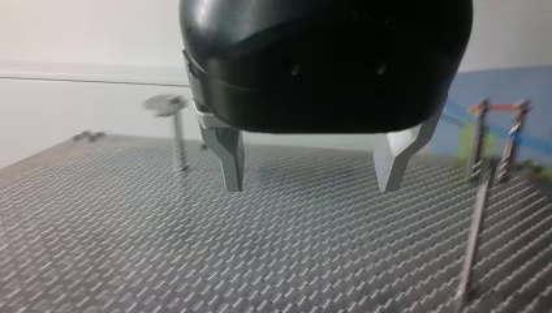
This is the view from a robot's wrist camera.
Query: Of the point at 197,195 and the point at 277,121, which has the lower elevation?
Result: The point at 197,195.
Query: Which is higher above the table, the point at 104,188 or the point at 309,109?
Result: The point at 309,109.
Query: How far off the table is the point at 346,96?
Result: 0.20 m.
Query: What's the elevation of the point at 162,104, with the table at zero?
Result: 0.11 m.
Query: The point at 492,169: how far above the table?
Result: 0.11 m.
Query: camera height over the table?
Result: 0.21 m.
